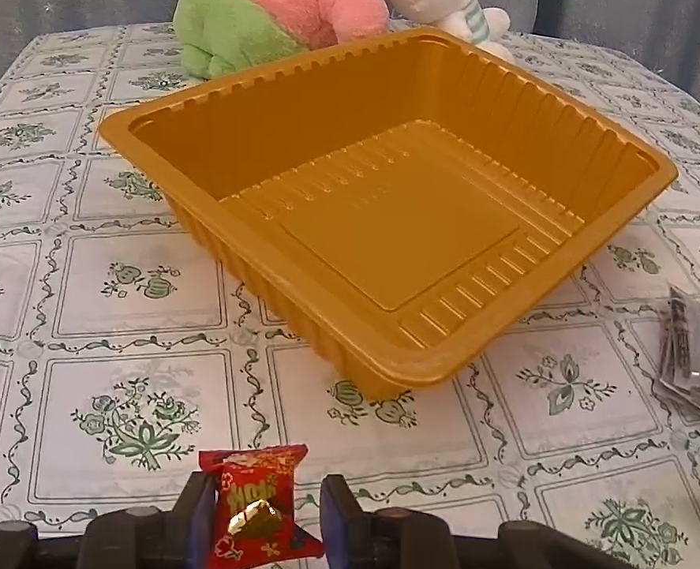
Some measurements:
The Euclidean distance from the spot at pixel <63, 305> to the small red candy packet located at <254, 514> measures 18.1 centimeters.
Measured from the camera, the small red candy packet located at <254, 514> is 13.7 centimeters away.
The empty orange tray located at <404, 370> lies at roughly 18.1 centimeters from the camera.
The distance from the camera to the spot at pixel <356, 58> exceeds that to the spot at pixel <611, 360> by 8.1 centimeters.
